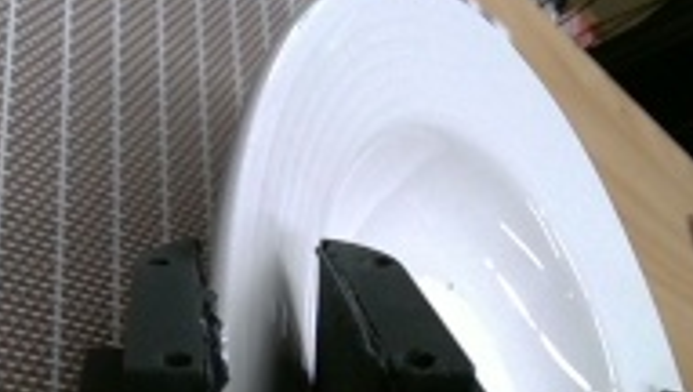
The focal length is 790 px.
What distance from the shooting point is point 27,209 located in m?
0.133

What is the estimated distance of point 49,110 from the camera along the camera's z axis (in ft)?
0.480

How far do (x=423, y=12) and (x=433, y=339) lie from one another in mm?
124

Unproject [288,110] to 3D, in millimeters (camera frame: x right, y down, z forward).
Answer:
(-10, -13, 127)

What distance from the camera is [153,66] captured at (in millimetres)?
176

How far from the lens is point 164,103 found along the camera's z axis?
0.572ft

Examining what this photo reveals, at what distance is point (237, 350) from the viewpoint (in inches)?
3.52

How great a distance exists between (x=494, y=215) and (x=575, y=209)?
0.032 meters

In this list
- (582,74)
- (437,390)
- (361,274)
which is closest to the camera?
(437,390)

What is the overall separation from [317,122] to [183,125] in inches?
1.70

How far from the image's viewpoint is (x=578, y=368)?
0.752 ft

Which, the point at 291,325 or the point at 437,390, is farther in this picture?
the point at 291,325

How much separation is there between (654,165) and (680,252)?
5.9 centimetres

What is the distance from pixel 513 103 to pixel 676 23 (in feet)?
4.863

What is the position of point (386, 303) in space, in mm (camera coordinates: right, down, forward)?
(4, 12, 90)

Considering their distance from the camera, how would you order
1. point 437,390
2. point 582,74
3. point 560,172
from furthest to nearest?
point 582,74
point 560,172
point 437,390

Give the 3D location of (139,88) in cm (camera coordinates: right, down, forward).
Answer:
(-4.5, -2.4, 17.0)

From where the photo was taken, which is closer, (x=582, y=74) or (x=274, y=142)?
(x=274, y=142)

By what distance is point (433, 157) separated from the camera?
0.198 metres

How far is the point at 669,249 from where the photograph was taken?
1.563 feet

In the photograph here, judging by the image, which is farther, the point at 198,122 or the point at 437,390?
the point at 198,122

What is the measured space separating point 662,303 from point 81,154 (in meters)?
0.348

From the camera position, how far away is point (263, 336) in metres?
0.096
